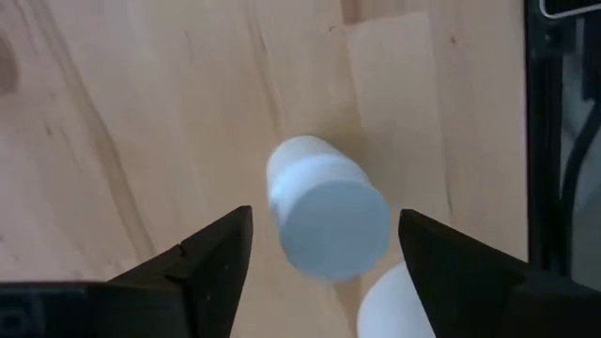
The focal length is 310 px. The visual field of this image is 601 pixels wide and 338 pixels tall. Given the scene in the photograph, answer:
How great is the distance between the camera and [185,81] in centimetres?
14.3

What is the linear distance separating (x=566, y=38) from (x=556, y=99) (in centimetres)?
3.1

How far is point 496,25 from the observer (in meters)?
0.157

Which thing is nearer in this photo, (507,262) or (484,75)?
(507,262)

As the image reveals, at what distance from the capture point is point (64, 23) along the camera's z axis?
0.131 meters

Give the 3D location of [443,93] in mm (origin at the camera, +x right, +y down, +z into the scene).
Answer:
(75, -42, 162)

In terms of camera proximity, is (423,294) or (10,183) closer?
(423,294)

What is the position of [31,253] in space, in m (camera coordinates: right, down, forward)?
(-0.138, 0.041, 0.153)

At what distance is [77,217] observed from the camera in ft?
0.498

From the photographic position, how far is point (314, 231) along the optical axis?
0.091 meters

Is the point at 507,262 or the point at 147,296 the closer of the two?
the point at 147,296

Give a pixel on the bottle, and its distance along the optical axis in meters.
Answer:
(326, 207), 0.090 meters

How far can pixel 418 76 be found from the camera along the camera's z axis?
6.23 inches

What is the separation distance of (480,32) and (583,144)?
3.53 inches

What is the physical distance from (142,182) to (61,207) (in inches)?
1.63

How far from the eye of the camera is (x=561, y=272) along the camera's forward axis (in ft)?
0.651

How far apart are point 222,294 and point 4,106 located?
5.59 inches

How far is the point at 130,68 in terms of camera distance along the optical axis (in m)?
0.139
